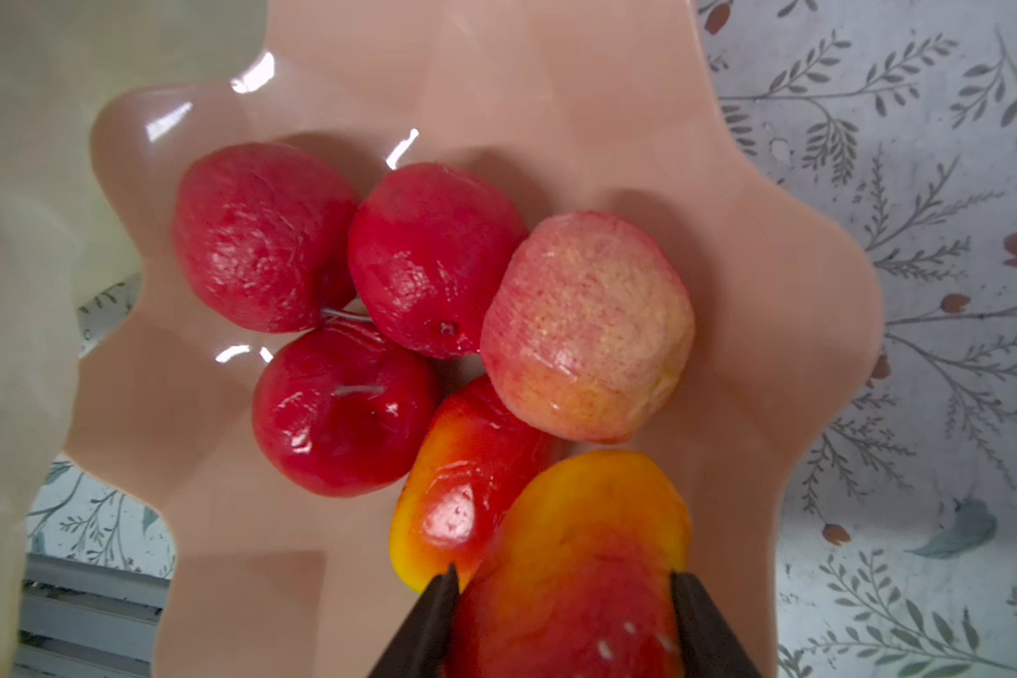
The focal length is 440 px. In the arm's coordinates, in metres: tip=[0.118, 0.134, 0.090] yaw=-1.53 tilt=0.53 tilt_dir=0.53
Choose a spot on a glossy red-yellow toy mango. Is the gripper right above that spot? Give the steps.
Glossy red-yellow toy mango: at (563, 664)
Going straight down, the gripper lands at: (566, 603)
Gap right in the picture ~ 0.006 m
Gap up in the picture ~ 0.004 m
Picture right, in the arm's axes = (cos(yaw), sin(yaw)) = (cos(-1.53), sin(-1.53)) = (0.041, -0.999)
Picture up, in the arm's axes = (-sin(yaw), cos(yaw)) = (0.999, 0.041)
Move = gap right * picture right + gap up * picture up = 0.006 * (0.041, -0.999) + 0.004 * (0.999, 0.041) = (0.004, -0.006) m
Goal = tip + move = (0.118, 0.134) + (0.004, -0.006) = (0.122, 0.128) m
Length of the move = sqrt(0.004**2 + (-0.006)**2) = 0.007 m
Lined up (within 0.02 m)? 0.007 < 0.02, so yes
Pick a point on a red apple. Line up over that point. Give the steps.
Red apple: at (437, 233)
Going straight down, the gripper lands at: (566, 603)
Gap right in the picture ~ -0.047 m
Gap up in the picture ~ 0.083 m
Picture right, in the arm's axes = (cos(yaw), sin(yaw)) = (cos(-1.53), sin(-1.53)) = (0.041, -0.999)
Picture up, in the arm's axes = (-sin(yaw), cos(yaw)) = (0.999, 0.041)
Move = gap right * picture right + gap up * picture up = -0.047 * (0.041, -0.999) + 0.083 * (0.999, 0.041) = (0.081, 0.050) m
Goal = tip + move = (0.118, 0.134) + (0.081, 0.050) = (0.199, 0.184) m
Length of the move = sqrt(0.081**2 + 0.050**2) = 0.095 m
Lined up to begin with (within 0.02 m)? 0.095 >= 0.02, so no
